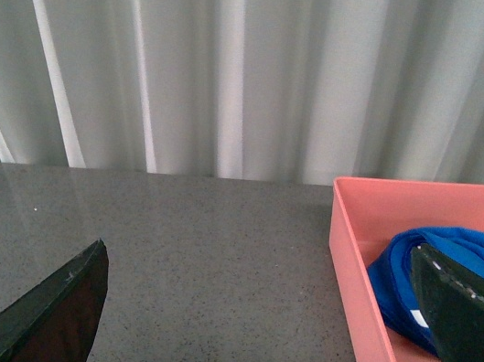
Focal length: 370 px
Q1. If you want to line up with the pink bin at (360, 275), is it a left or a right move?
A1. right

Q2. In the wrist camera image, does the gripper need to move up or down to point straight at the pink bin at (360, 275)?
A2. down

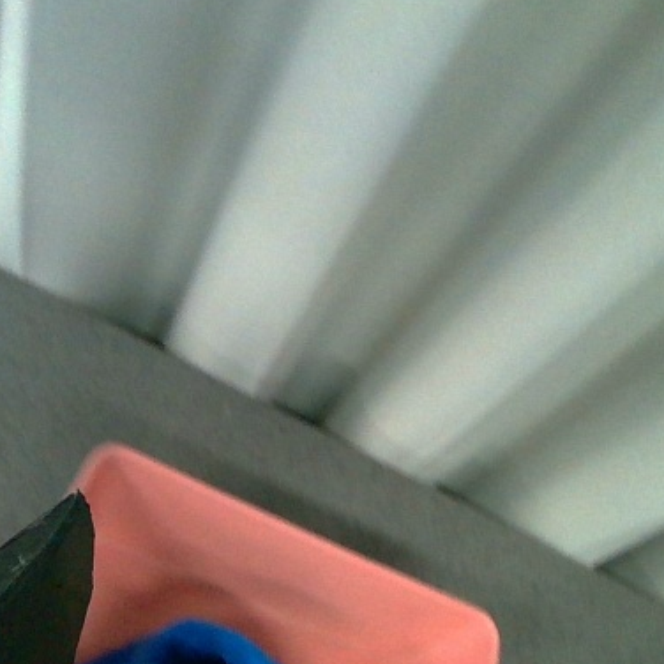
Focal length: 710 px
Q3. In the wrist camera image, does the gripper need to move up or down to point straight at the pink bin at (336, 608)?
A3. down

